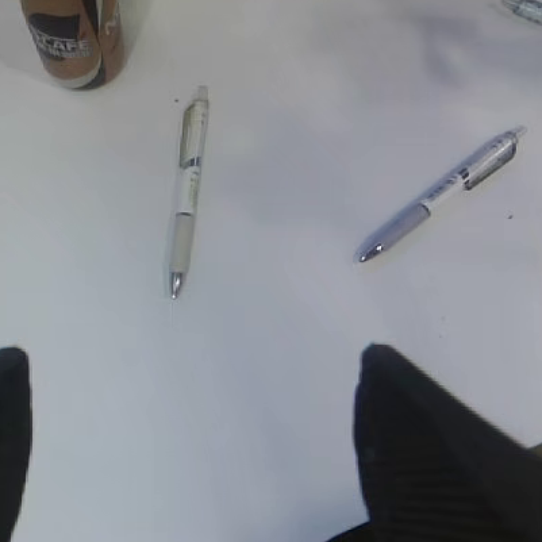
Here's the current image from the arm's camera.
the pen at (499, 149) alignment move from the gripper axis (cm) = right 20.5; down 4.2
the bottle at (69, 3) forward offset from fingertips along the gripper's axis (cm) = 28.8
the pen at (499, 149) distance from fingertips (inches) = 15.3
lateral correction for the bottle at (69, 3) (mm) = left 66
